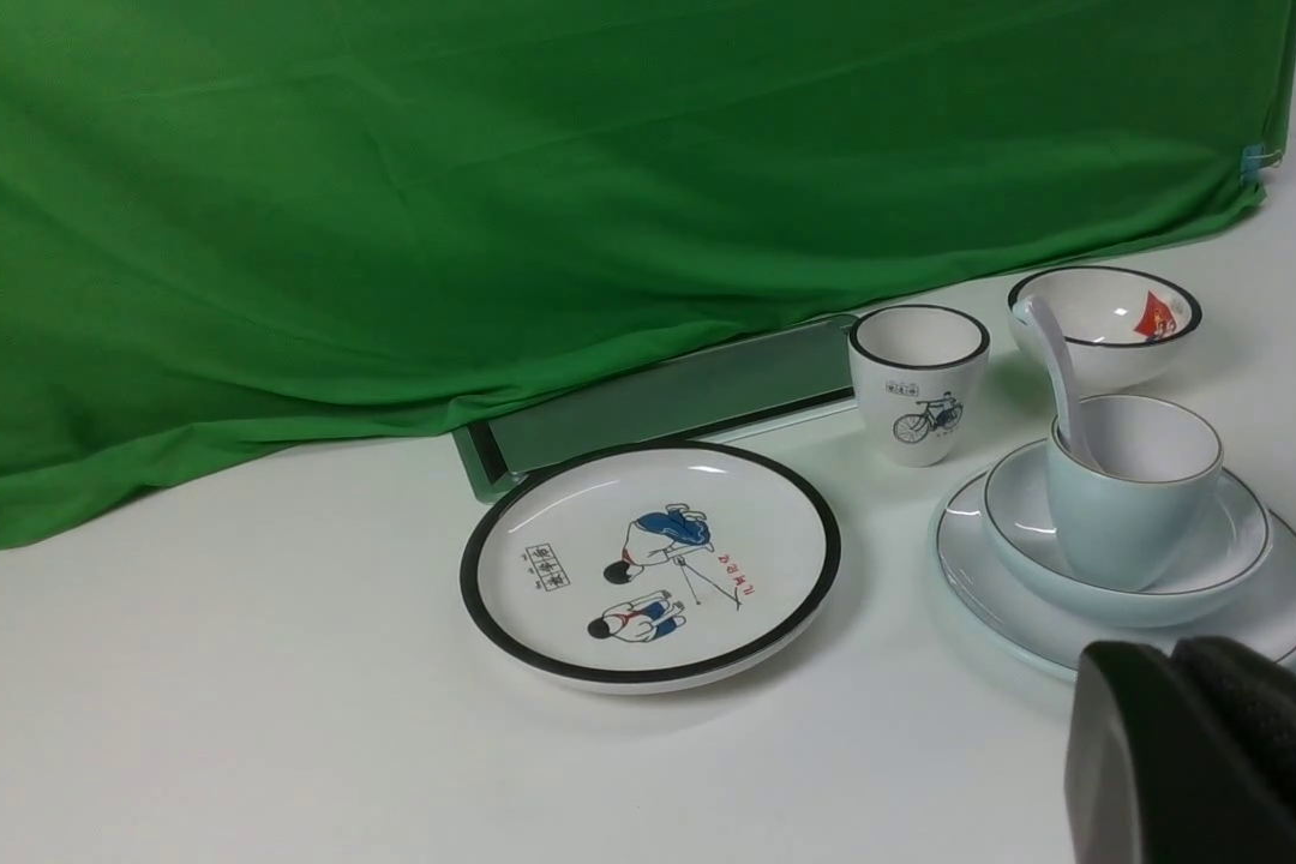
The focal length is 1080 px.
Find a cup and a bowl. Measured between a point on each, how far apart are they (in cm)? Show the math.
Cup: pixel (919, 346), depth ≈ 62.3 cm
Bowl: pixel (1127, 316), depth ≈ 69.8 cm
Offset across the image ≈ 14.7 cm
Depth offset = 69.8 - 62.3 = 7.5 cm
Distance = √(offset across the image² + depth offset²) = √(14.7² + 7.5²) = 16.5 cm
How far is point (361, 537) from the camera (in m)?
0.597
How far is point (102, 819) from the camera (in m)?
0.446
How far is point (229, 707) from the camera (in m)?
0.495
